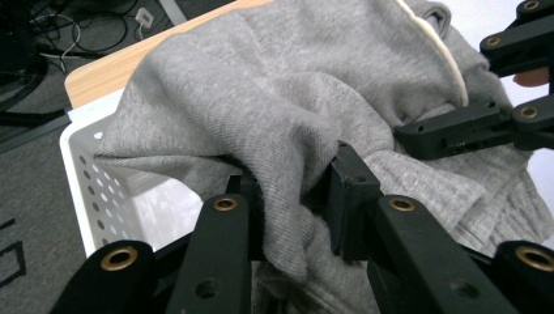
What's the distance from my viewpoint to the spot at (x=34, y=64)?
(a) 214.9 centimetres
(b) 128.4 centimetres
b
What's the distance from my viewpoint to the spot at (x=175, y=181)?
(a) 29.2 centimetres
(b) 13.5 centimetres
a
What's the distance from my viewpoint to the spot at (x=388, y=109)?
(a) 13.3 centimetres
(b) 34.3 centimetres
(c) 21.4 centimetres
a
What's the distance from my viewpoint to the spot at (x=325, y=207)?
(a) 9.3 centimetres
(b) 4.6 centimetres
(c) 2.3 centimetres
a
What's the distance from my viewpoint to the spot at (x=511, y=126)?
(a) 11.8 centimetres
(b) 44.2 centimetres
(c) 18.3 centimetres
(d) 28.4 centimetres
a
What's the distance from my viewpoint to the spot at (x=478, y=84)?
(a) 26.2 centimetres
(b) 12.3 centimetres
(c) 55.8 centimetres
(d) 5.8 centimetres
b
